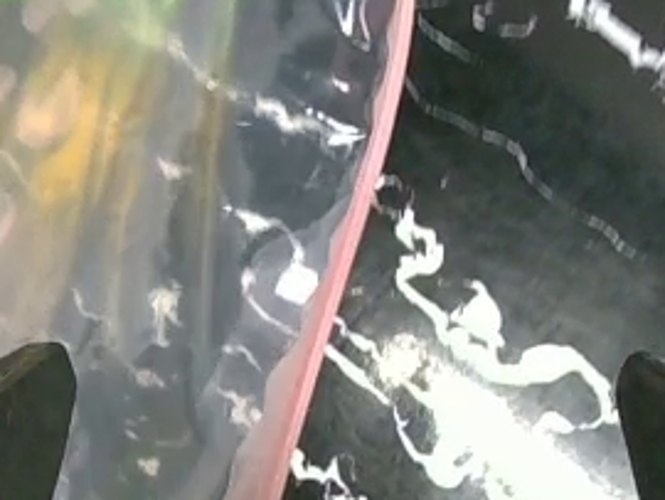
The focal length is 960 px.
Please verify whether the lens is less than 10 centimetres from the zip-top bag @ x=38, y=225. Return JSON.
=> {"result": false}
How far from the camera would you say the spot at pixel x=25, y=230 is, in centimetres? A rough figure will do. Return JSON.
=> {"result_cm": 34}
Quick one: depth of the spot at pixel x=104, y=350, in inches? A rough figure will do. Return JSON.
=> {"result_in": 13}
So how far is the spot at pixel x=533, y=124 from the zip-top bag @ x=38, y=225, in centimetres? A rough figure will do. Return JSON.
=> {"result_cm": 18}
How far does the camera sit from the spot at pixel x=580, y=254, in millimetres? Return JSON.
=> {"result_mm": 337}
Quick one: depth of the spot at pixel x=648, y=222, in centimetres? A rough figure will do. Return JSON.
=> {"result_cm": 34}
